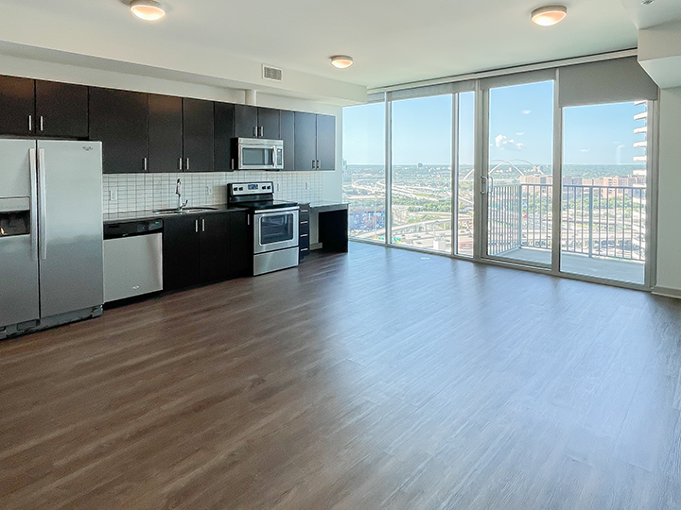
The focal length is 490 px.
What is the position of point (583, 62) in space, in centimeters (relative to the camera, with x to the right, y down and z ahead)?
(281, -223, 572)

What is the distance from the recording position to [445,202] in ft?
25.0

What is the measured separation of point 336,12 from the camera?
4.09 metres

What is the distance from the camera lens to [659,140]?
5.25m

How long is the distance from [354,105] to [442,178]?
2019 mm

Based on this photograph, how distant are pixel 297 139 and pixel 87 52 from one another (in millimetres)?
3219

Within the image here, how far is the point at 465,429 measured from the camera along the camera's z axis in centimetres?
261

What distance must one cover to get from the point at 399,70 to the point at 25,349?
5379 mm

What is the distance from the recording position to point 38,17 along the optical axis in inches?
160

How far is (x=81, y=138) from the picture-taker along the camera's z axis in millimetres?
4818

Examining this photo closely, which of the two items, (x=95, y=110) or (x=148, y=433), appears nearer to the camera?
(x=148, y=433)

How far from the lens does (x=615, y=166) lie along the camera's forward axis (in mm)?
5745

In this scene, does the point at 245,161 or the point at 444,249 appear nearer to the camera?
the point at 245,161

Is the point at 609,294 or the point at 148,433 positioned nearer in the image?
the point at 148,433

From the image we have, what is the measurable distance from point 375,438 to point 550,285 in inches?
158

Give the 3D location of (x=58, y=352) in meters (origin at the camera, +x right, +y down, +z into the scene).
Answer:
(-2.13, 0.74, 3.68)

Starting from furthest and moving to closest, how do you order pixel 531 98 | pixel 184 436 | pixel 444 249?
pixel 444 249 → pixel 531 98 → pixel 184 436

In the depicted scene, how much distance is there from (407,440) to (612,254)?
4690 millimetres

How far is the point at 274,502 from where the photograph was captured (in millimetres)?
2013

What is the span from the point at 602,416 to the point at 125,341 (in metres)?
3.42

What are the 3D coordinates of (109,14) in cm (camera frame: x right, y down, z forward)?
(-193, -201, 408)

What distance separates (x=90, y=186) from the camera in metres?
4.39

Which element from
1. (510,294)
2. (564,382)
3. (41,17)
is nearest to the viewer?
(564,382)
